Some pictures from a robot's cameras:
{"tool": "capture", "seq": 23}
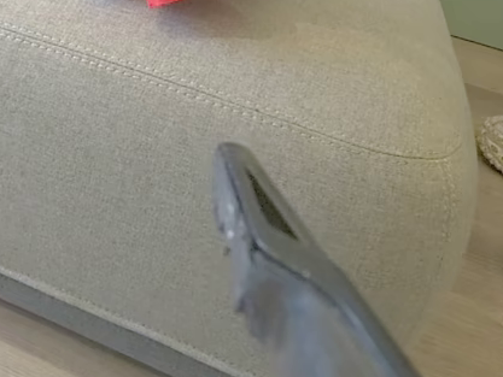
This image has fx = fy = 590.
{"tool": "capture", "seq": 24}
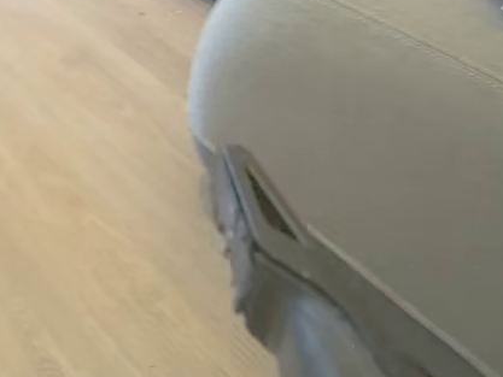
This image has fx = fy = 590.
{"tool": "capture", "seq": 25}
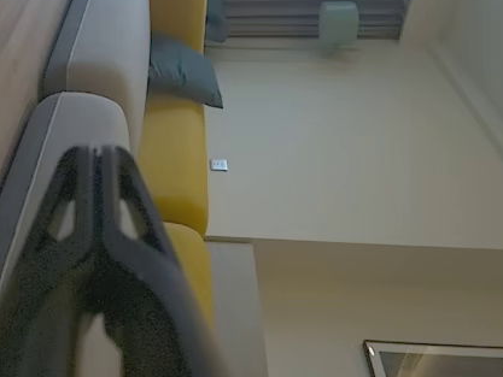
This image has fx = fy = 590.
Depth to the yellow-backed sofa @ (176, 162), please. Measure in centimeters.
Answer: Approx. 254.3 cm.
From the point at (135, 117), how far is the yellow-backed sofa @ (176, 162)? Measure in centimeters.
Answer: Approx. 40.3 cm.
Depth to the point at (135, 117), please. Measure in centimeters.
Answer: Approx. 218.9 cm.
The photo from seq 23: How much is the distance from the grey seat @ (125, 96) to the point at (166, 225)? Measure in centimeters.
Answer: Approx. 10.1 cm.
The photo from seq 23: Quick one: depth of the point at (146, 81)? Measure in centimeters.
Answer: Approx. 40.2 cm.
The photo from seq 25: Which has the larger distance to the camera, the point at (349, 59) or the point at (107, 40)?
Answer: The point at (349, 59).
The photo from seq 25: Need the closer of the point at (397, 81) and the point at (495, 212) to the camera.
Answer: The point at (495, 212).
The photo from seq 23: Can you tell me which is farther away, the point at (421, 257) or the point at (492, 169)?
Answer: The point at (492, 169).
